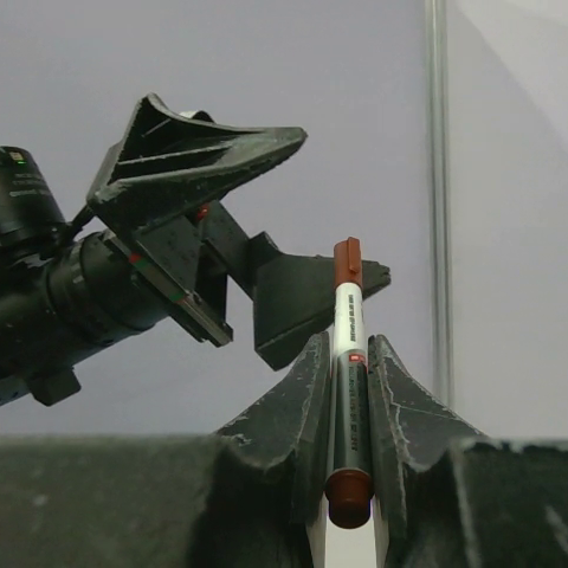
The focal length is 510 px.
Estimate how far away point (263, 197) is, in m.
0.776
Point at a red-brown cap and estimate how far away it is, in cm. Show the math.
Location: (349, 482)
Endpoints: (349, 469), (349, 528)
Apparent span = 528 - 469 = 59 px
True span ≈ 1.1 cm
Distance = focal length × true span / apparent span = 510 × 1.1 / 59 = 9.5 cm
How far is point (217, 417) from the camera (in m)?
0.776
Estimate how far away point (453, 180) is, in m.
0.957
